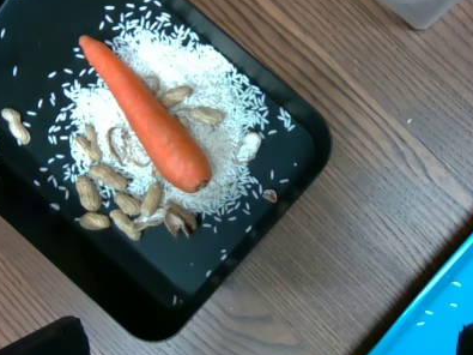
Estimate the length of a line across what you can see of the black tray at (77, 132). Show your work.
Physical size ≈ 18.9 cm
Edge pixels: (3, 215), (191, 6)
Apparent size = √((191 - 3)² + (215 - 6)²) = 281 px
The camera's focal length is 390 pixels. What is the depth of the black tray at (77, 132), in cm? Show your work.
Depth = focal length · physical size / apparent size = 390 · 18.9 / 281 = 26.2 cm
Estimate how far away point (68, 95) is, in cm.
27.8
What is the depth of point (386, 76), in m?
0.260
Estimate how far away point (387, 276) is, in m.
0.272
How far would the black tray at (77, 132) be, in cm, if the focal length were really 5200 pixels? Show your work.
Depth = focal length · physical size / apparent size = 5200 · 18.9 / 281 = 349.8 cm
